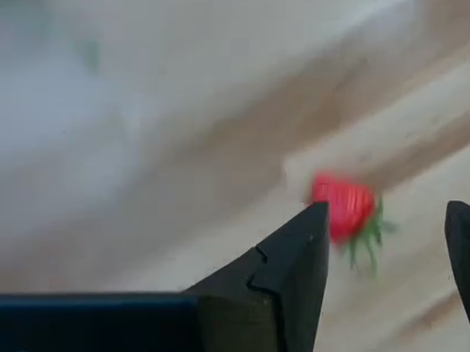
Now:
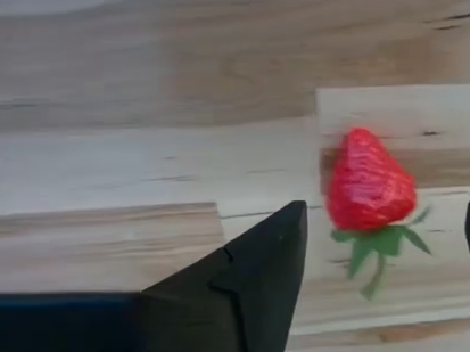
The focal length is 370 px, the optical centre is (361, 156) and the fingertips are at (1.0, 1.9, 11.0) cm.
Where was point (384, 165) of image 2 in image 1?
[342, 189]
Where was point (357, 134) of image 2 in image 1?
[320, 180]
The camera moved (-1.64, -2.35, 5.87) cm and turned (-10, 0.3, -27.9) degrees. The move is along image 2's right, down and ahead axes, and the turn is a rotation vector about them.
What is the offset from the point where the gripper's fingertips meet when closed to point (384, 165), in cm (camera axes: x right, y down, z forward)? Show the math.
Same point in image 1: (342, 189)
Lens distortion: small
With the camera's turn undone = (342, 189) rotated by (10, -0.3, 27.9) degrees = (342, 114)
Parallax in y = 114 - 165 = -51 px
Pixels from centre = 114 - 156 = -42 px
Depth = (focal length * move down - pixels from centre * move ahead) / parallax = (370 * (-2.35) - (-42) * 5.87) / (-51) = (-869.5 - (-246.54)) / (-51) = -622.96 / (-51) = 12.2 cm
Right of the camera = (x - centre x) * depth / focal length = (384 - 361) * 12.2 / 370 = 0.8 cm
Down from the camera = (y - centre y) * depth / focal length = (165 - 156) * 12.2 / 370 = 0.3 cm
Offset = (right, down, depth) - fingertips = (0.8, 0.3, 12.2) - (1.0, 1.9, 11.0) = (-0.2, -1.6, 1.2) cm
Between the fingers? no
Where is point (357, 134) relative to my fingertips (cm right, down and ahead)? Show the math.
Same point in image 1: (320, 180)
Lens distortion: small
With the camera's turn undone = (320, 180) rotated by (10, -0.3, 27.9) degrees = (327, 95)
Parallax in y = 95 - 134 = -39 px
Pixels from centre = 95 - 156 = -61 px
Depth = (focal length * move down - pixels from centre * move ahead) / parallax = (370 * (-2.35) - (-61) * 5.87) / (-39) = (-869.5 - (-358.07)) / (-39) = -511.43 / (-39) = 13.1 cm
Right of the camera = (x - centre x) * depth / focal length = (357 - 361) * 13.1 / 370 = -0.1 cm
Down from the camera = (y - centre y) * depth / focal length = (134 - 156) * 13.1 / 370 = -0.8 cm
Offset = (right, down, depth) - fingertips = (-0.1, -0.8, 13.1) - (1.0, 1.9, 11.0) = (-1.1, -2.7, 2.1) cm
Between the fingers? no
